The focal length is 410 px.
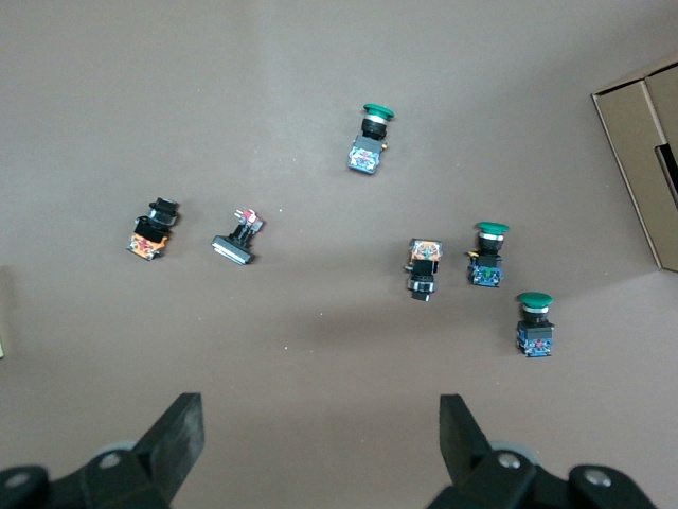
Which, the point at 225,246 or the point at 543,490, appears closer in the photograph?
the point at 543,490

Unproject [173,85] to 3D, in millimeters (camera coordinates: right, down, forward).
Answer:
(-209, -211, 504)

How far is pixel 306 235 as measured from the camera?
528 millimetres

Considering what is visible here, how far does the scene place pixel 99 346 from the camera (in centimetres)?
55.5

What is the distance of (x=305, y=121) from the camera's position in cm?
50.7

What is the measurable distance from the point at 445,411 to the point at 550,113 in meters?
0.481

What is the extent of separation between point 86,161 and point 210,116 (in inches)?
6.75

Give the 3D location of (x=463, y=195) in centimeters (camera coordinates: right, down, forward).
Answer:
(15.4, -7.6, 51.7)

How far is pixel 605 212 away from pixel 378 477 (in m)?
0.469

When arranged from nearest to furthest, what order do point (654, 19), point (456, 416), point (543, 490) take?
1. point (543, 490)
2. point (456, 416)
3. point (654, 19)

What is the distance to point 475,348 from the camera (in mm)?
546

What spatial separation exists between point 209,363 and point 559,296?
0.475 meters

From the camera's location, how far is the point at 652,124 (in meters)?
0.432

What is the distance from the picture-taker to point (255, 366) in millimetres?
555

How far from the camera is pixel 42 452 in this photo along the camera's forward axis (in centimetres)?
58.1

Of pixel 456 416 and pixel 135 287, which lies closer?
pixel 456 416

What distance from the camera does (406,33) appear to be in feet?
1.610

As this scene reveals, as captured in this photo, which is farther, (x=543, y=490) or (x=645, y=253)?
(x=645, y=253)

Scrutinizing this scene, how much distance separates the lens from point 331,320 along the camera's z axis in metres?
0.544

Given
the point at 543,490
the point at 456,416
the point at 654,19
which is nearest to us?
the point at 543,490

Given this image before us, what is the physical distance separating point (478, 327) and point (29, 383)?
0.622 metres

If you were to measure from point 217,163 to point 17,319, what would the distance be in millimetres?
350

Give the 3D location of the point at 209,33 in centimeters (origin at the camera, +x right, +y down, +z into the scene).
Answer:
(-16.1, -27.1, 49.5)
